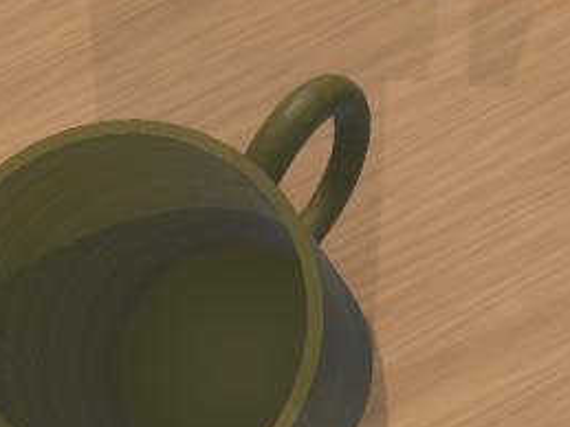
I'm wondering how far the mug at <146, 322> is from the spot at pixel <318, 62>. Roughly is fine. 10 centimetres
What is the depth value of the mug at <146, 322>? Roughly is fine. 28 centimetres
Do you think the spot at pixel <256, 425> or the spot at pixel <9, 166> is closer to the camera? The spot at pixel <9, 166>
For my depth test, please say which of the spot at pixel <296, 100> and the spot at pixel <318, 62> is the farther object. The spot at pixel <318, 62>
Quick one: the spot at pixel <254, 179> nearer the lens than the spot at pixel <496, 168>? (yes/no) Yes
